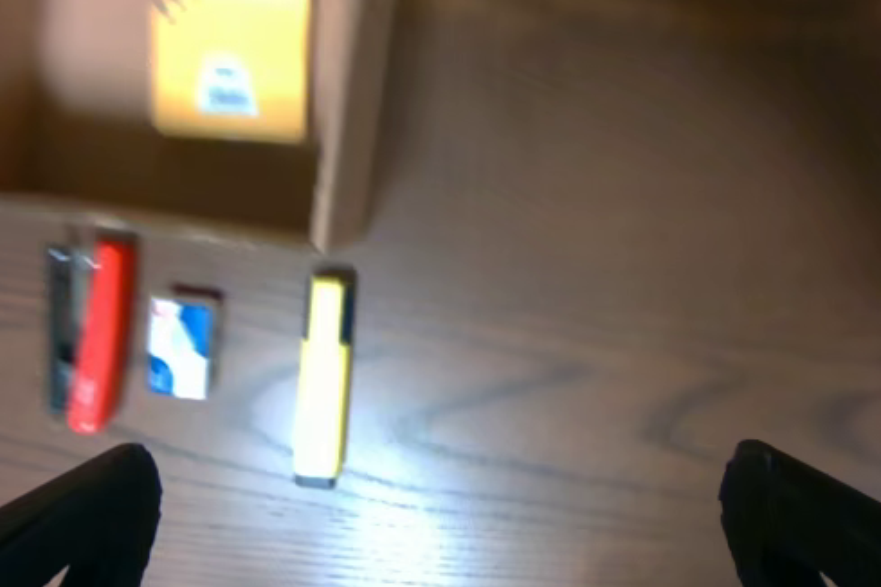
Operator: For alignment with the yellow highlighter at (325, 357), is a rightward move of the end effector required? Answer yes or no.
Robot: no
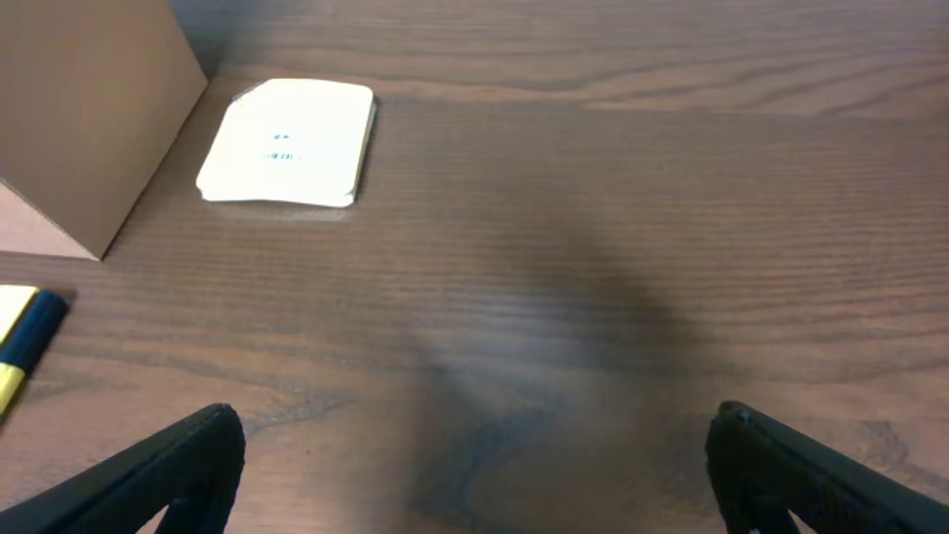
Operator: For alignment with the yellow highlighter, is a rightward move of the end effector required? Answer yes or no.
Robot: no
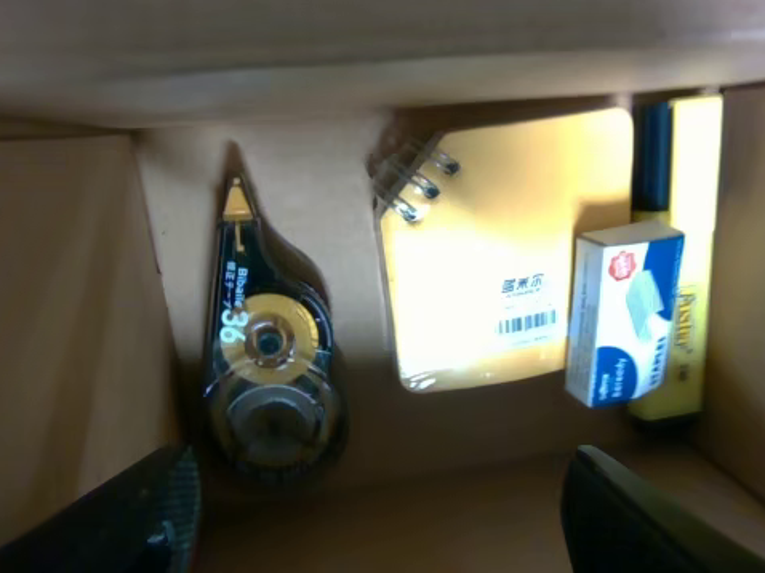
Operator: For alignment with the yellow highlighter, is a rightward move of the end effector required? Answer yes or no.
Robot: yes
